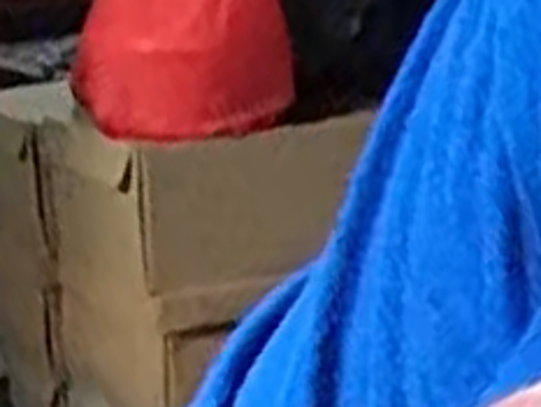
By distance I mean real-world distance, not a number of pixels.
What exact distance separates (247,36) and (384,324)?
2.851 feet

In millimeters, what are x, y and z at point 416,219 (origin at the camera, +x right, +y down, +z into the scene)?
(23, 3, 261)

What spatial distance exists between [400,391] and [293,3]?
906mm

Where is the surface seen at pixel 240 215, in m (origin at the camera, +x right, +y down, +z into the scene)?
(-0.021, 0.008, 1.154)

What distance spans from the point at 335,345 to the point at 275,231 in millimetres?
893

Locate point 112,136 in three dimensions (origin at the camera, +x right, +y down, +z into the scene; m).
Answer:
(-0.105, -0.045, 1.111)

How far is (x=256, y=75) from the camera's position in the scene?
3.741 ft

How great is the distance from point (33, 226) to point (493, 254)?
1.067 m

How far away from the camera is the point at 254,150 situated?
1.153 m

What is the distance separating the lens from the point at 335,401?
0.917 feet

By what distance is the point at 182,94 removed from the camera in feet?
3.651

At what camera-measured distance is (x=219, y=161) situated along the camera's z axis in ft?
3.743

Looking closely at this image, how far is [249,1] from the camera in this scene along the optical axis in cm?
111.9

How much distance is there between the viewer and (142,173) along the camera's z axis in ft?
3.637

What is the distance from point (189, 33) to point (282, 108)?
9.5 centimetres

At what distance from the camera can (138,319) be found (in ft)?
4.300

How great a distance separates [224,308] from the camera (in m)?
1.155

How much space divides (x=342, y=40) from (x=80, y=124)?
7.71 inches
